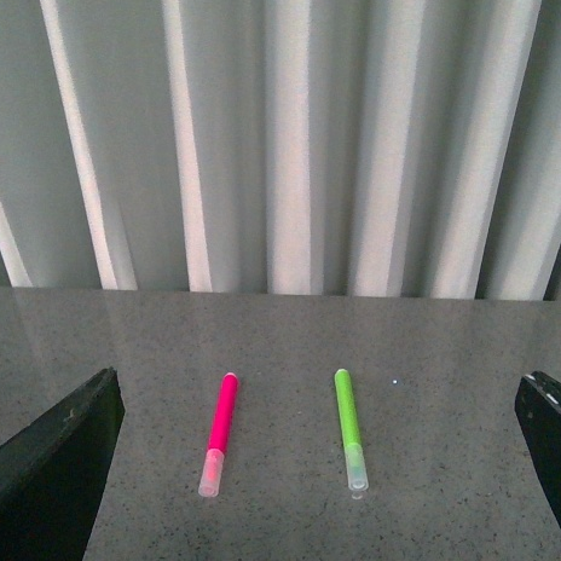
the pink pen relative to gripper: Left: 5 cm, then down: 26 cm, then forward: 24 cm.
